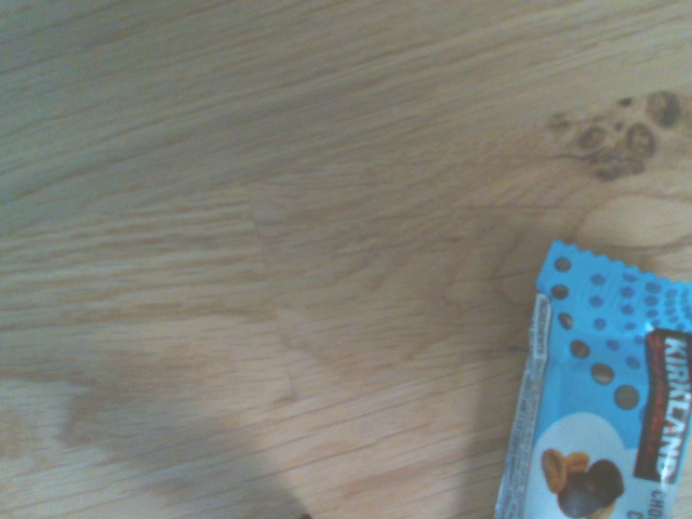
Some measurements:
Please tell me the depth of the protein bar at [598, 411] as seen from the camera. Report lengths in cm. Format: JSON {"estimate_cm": 13.2}
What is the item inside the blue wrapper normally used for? eating
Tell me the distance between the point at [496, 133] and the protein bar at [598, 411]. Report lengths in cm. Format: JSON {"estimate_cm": 6.4}
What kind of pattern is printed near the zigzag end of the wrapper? dark round dots
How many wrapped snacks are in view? one
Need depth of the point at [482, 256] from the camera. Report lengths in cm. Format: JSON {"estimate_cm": 15.0}
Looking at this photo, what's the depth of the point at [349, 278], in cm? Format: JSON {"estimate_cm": 15.1}
